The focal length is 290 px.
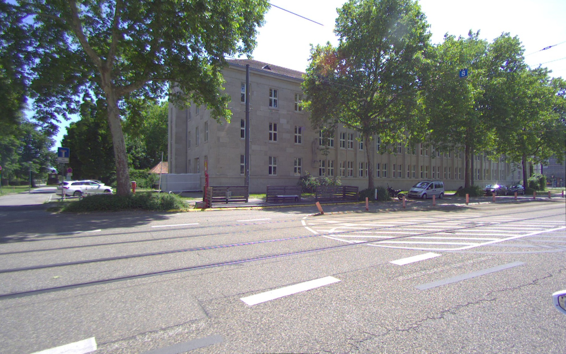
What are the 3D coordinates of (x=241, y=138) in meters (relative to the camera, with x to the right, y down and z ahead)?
(-4.43, -3.97, 29.29)

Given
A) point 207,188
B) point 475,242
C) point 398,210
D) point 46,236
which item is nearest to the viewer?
point 475,242

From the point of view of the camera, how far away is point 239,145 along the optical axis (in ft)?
95.8

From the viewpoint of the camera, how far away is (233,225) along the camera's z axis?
29.9 ft

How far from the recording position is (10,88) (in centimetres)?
1511

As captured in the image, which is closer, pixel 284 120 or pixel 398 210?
pixel 398 210

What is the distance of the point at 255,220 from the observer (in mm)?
10403

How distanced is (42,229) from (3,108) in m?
12.1

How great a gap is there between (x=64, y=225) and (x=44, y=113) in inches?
511

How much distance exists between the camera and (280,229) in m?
8.48

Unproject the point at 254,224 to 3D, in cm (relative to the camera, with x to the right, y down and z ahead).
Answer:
(-100, 143, 950)

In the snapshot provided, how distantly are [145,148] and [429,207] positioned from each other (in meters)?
60.9

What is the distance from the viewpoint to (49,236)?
744cm

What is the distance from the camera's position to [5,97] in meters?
16.2

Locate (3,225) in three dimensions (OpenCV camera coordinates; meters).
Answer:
(-8.85, 1.41, 9.11)

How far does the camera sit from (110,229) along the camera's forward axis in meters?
8.43

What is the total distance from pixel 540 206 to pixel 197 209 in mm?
19398

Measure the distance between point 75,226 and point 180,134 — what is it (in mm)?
30623

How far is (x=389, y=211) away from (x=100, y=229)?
11.5m

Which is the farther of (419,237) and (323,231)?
(323,231)

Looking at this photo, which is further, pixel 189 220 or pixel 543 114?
pixel 543 114

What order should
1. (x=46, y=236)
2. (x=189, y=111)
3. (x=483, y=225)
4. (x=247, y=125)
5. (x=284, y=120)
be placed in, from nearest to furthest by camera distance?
(x=46, y=236), (x=483, y=225), (x=247, y=125), (x=284, y=120), (x=189, y=111)

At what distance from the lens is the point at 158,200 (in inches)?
632
